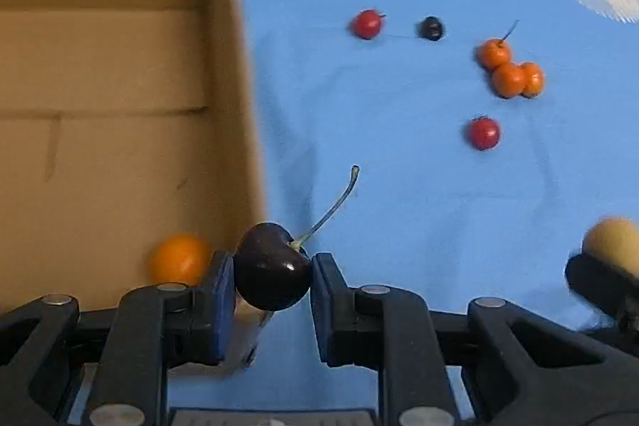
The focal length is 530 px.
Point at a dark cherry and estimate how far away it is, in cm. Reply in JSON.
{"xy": [273, 267], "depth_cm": 13.7}
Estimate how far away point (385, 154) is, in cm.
46.7
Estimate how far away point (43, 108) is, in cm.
40.2
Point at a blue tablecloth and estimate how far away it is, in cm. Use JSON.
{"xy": [609, 161], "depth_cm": 50.9}
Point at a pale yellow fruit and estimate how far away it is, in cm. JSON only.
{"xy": [616, 244], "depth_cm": 16.3}
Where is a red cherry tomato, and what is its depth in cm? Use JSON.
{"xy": [368, 24], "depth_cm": 54.5}
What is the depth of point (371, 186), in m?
0.442
